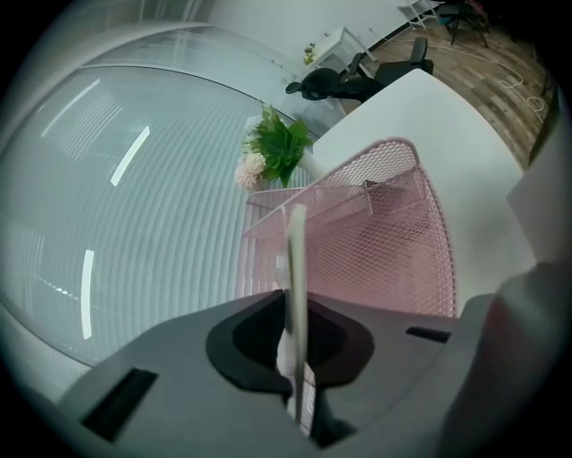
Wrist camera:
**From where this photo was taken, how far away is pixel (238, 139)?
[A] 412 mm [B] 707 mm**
[A] 412 mm

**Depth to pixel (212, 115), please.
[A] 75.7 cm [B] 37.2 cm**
[B] 37.2 cm

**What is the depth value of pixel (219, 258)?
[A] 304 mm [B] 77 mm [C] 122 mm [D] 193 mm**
[A] 304 mm

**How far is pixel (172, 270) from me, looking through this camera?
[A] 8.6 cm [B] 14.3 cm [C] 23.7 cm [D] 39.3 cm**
[C] 23.7 cm

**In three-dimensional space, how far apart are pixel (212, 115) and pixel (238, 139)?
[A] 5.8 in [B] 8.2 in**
[A] 5.8 in

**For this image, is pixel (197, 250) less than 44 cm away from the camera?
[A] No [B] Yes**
[B] Yes

